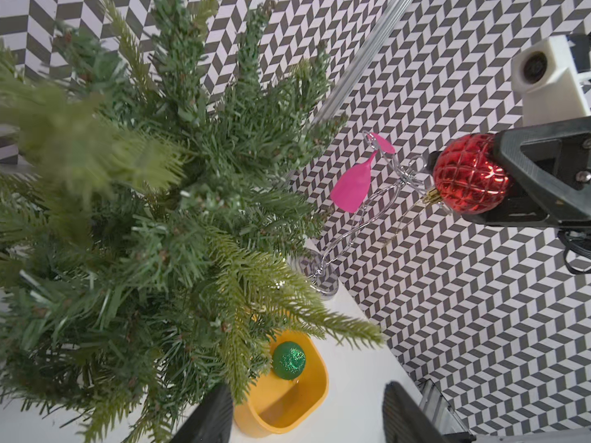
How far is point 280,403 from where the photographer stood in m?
0.443

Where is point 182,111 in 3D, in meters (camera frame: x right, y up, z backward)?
(-0.063, 0.057, -0.156)

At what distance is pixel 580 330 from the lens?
56.5 cm

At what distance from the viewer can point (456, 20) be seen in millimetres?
645

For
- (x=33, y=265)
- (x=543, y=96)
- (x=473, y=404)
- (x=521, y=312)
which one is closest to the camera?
(x=33, y=265)

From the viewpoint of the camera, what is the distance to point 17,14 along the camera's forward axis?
333 millimetres

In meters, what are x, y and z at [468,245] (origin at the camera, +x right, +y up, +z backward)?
(0.401, -0.052, -0.657)

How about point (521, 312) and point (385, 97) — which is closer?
point (521, 312)

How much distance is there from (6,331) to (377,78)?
818 mm

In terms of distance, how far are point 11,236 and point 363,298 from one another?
0.767m

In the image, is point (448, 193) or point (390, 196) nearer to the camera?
point (448, 193)

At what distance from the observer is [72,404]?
16.6cm

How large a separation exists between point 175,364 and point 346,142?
2.376 feet

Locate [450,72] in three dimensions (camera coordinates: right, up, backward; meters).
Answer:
(0.354, 0.319, -0.657)

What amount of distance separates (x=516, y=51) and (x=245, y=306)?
742 millimetres

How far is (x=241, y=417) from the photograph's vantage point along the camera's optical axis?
1.186 feet

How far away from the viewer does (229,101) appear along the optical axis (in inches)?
7.00

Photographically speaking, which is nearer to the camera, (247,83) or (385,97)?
(247,83)

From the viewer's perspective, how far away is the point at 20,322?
0.118 meters

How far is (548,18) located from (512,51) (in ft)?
0.214

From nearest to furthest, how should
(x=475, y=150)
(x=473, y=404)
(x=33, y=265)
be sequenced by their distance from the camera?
(x=33, y=265), (x=475, y=150), (x=473, y=404)

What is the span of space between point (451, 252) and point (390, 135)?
12.28 inches

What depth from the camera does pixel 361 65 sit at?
759mm
